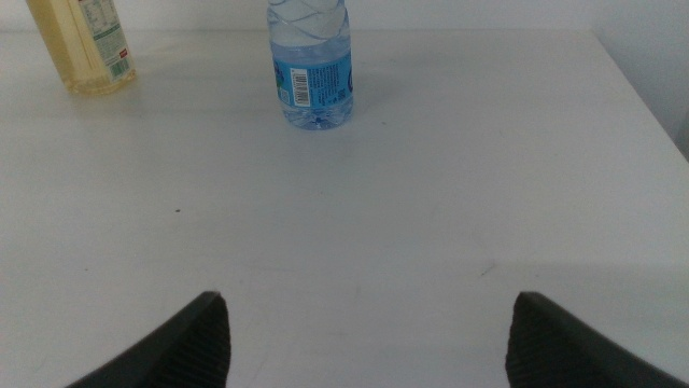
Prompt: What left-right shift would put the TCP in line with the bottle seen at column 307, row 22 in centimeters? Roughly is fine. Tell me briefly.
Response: It's 4 centimetres left.

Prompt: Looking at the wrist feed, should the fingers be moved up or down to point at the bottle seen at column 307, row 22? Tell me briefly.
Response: In the picture, up.

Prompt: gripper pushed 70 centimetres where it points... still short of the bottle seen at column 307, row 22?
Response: No

